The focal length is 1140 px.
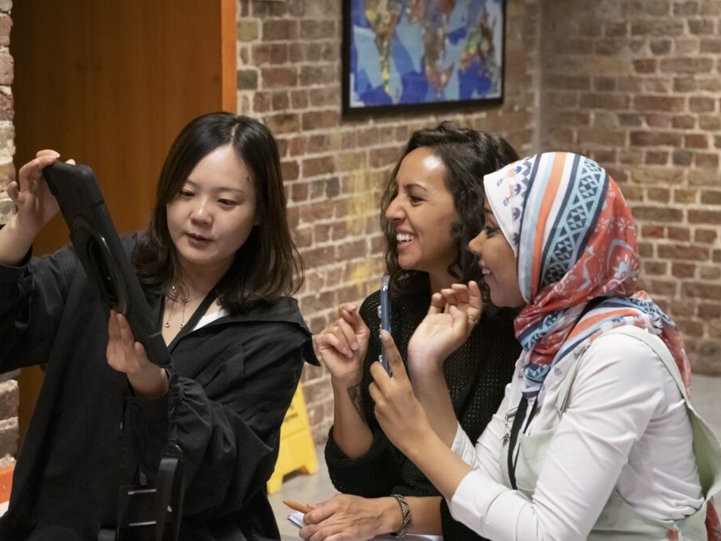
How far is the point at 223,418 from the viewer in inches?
82.7

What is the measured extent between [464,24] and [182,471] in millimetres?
4486

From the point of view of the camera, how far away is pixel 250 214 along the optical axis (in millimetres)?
2283

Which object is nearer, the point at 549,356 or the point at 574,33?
the point at 549,356

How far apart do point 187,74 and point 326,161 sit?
117cm

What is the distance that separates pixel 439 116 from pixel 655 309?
3.89m

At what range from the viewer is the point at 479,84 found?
6.08 metres

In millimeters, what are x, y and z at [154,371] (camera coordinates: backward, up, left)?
(-1848, -163, 334)

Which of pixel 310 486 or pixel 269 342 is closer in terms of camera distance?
pixel 269 342

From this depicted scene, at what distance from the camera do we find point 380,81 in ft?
17.2

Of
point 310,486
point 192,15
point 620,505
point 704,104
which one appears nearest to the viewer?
point 620,505

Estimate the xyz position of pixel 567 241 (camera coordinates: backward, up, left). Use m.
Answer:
(-1.92, 0.05, -0.35)

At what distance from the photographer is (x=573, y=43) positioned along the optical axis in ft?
21.9

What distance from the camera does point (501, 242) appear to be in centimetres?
201

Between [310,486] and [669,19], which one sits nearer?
[310,486]

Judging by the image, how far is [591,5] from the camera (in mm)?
6570

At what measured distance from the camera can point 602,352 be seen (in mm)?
1827

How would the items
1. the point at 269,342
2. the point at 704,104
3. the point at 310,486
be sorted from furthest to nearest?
the point at 704,104 > the point at 310,486 > the point at 269,342

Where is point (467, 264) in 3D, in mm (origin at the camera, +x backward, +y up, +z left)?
(-2503, 12, -235)

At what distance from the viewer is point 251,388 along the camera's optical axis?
2.21m

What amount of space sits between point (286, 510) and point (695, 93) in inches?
138

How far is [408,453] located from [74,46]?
2610mm

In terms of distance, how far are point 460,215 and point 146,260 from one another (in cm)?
70
